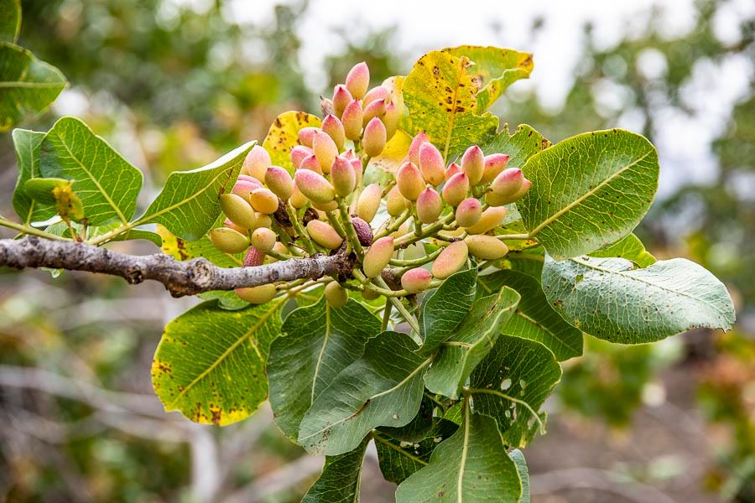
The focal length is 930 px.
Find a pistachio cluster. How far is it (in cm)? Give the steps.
Position in the image: (355, 206)
Opposite edges: (221, 206), (528, 189)
Size in the image = √((528 − 221)² + (206 − 189)²) = 307 px
Real size ≈ 13.7 cm
Depth = focal length × real size / size in the image = 930 × 13.7 / 307 = 41.5 cm
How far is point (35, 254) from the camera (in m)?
0.339
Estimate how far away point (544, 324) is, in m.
0.453
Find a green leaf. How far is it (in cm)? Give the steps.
Position in the image: (637, 297)
Opposite edges: (543, 288), (732, 307)
Size in the image = √((732 − 543)² + (307 − 288)²) = 190 px
Real size ≈ 8.3 cm
Depth = focal length × real size / size in the image = 930 × 8.3 / 190 = 40.6 cm
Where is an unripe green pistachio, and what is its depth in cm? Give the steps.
Position in the image: (486, 246)
Opposite edges: (464, 241), (507, 252)
Size in the image = √((507 − 464)² + (252 − 241)²) = 44 px
Real size ≈ 2.0 cm
Depth = focal length × real size / size in the image = 930 × 2.0 / 44 = 42.3 cm
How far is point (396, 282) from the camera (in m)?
0.436
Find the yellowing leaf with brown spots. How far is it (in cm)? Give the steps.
Position in the image: (216, 360)
Opposite edges: (165, 409), (284, 297)
Size in the image = √((284 − 165)² + (409 − 297)²) = 163 px
Real size ≈ 8.5 cm
Depth = focal length × real size / size in the image = 930 × 8.5 / 163 = 48.5 cm
